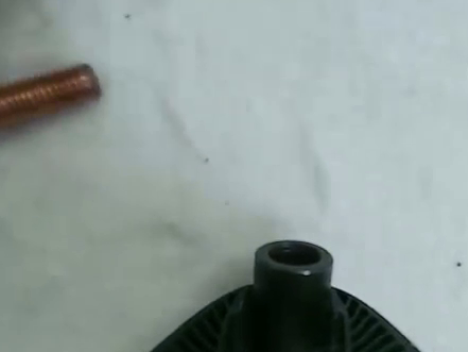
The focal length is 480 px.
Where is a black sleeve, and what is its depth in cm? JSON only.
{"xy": [290, 344], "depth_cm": 12.2}
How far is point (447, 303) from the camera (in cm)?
14.5
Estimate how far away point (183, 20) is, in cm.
12.7
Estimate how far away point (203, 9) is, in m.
0.127
